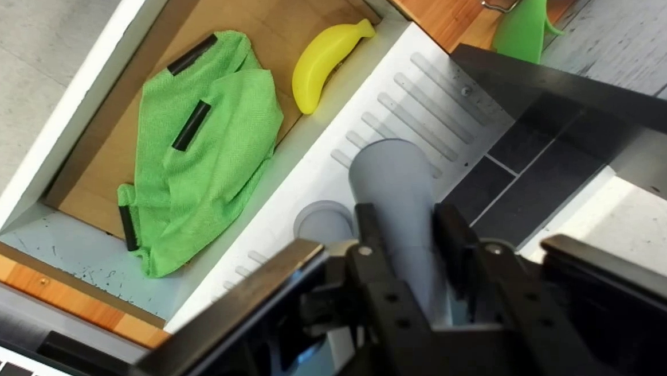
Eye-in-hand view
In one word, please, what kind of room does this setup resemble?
Kitchen
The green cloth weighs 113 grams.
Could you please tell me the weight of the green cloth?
113 grams
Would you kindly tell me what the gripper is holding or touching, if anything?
It isn't clear that the gripper is holding anything, though a grey cylindrical part appears between its jaws.
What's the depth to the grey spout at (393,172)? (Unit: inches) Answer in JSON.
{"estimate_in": 6.8}
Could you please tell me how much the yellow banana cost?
I'm sorry, but I can't tell the banana's price from this photo.
